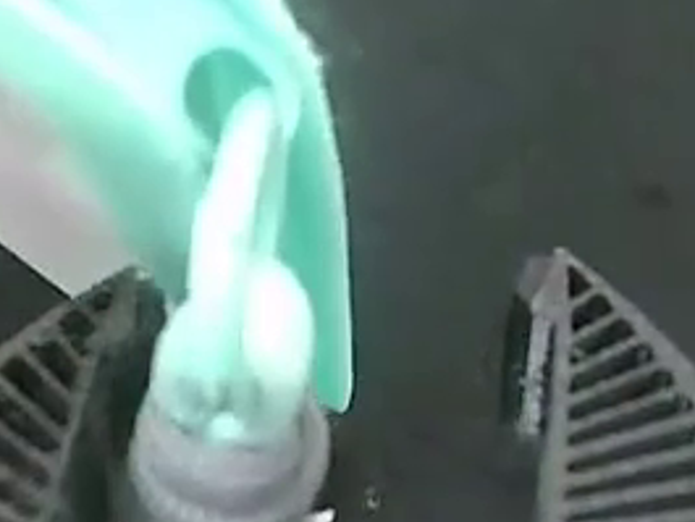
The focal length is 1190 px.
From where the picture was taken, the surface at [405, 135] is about 31.4 cm away.
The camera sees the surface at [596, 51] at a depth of 34.6 cm.
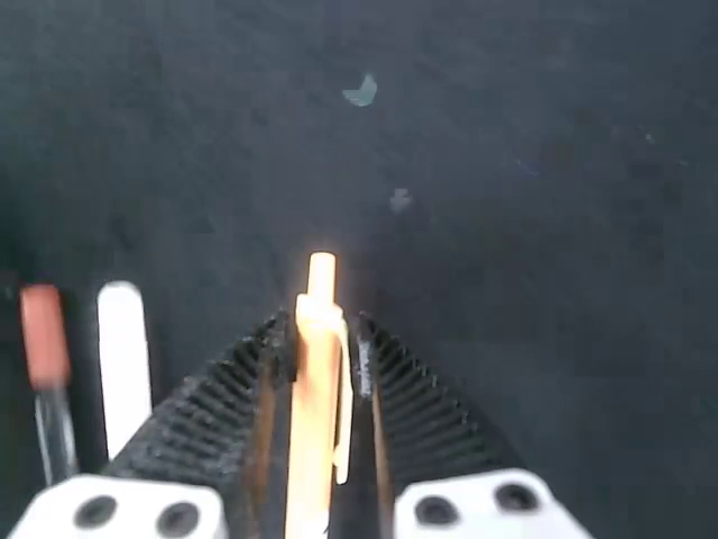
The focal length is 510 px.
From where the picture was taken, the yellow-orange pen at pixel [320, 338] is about 12.7 cm away.
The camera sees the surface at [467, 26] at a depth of 13.1 cm.
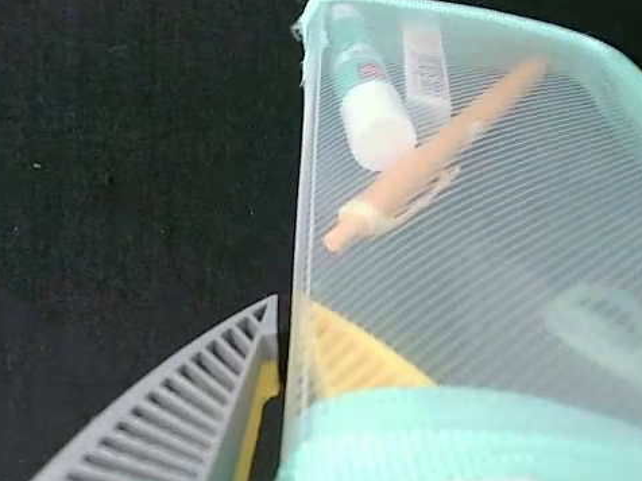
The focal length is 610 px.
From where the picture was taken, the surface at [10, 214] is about 25.4 cm away.
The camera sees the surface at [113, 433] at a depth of 8.3 cm.
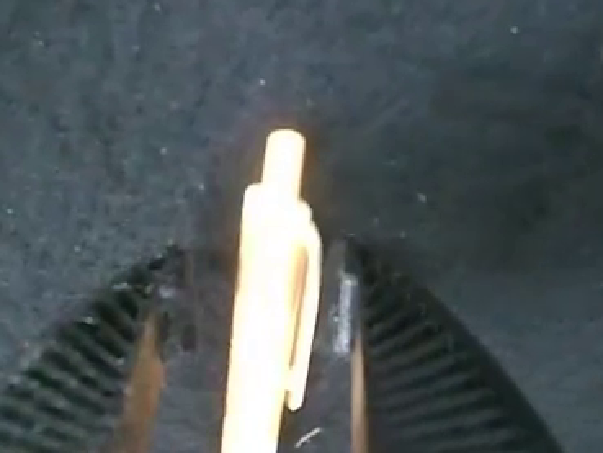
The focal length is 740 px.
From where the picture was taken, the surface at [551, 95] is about 11.1 cm away.
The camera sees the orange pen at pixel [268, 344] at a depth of 12.7 cm.
